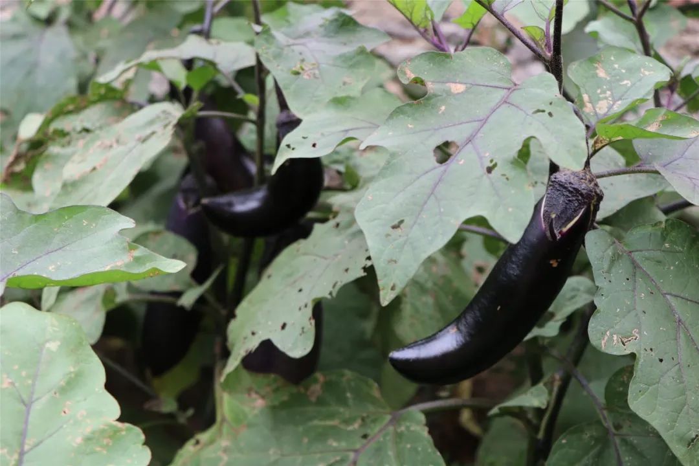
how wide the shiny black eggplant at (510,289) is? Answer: 4.7 cm
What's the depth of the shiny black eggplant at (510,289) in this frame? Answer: 73.7 cm
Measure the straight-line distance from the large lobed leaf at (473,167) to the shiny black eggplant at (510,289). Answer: 10.4 cm
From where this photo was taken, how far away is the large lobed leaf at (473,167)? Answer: 68.7 cm
